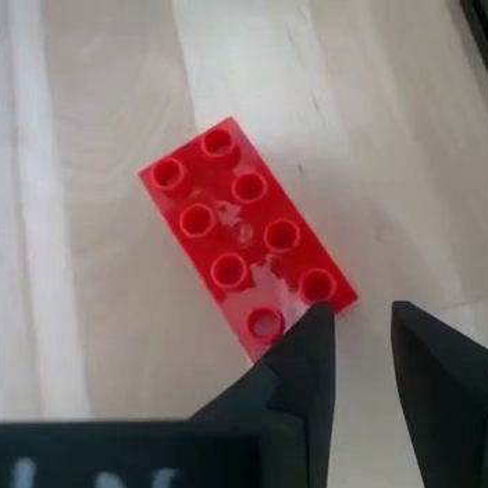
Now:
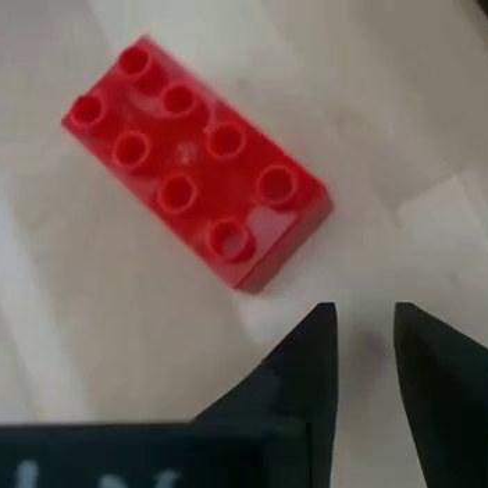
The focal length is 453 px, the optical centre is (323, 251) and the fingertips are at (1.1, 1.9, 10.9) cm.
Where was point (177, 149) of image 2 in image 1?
[237, 231]
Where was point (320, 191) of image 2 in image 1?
[353, 300]
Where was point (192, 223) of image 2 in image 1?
[235, 300]
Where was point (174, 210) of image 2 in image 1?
[222, 285]
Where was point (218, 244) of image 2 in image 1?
[252, 323]
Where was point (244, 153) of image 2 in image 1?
[295, 251]
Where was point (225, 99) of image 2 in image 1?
[288, 196]
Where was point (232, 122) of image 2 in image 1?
[290, 221]
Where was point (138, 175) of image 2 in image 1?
[197, 245]
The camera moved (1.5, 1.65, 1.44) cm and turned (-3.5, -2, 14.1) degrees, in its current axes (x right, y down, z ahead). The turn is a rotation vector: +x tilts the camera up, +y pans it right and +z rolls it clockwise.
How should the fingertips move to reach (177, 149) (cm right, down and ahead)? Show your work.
In image 1: (237, 231)
Lens distortion: small
Corrected for the turn = (237, 231) rotated by (3.5, 2, -14.1) degrees = (247, 223)
Parallax in y = 223 − 149 = 74 px
Pixels from centre = 223 − 251 = -28 px
Depth = (focal length × move down − pixels from centre × move ahead) ÷ parallax = (453 × 1.65 − (-28) × 1.44) ÷ 74 = (747.45 − (-40.32)) ÷ 74 = 787.77 ÷ 74 = 10.6 cm
Right of the camera = (x − centre x) × depth ÷ focal length = (177 − 323) × 10.6 ÷ 453 = -3.4 cm
Down from the camera = (y − centre y) × depth ÷ focal length = (149 − 251) × 10.6 ÷ 453 = -2.4 cm
Offset = (right, down, depth) − fingertips = (-3.4, -2.4, 10.6) − (1.1, 1.9, 10.9) = (-4.5, -4.3, -0.3) cm
Between the fingers? no
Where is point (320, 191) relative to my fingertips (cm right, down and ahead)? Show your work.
In image 1: (353, 300)
Lens distortion: small
Corrected for the turn = (353, 300) rotated by (3.5, 2, -14.1) degrees = (376, 262)
Parallax in y = 262 − 191 = 71 px
Pixels from centre = 262 − 251 = 11 px
Depth = (focal length × move down − pixels from centre × move ahead) ÷ parallax = (453 × 1.65 − 11 × 1.44) ÷ 71 = (747.45 − 15.84) ÷ 71 = 731.61 ÷ 71 = 10.3 cm
Right of the camera = (x − centre x) × depth ÷ focal length = (320 − 323) × 10.3 ÷ 453 = -0.1 cm
Down from the camera = (y − centre y) × depth ÷ focal length = (191 − 251) × 10.3 ÷ 453 = -1.4 cm
Offset = (right, down, depth) − fingertips = (-0.1, -1.4, 10.3) − (1.1, 1.9, 10.9) = (-1.2, -3.3, -0.6) cm
Between the fingers? no
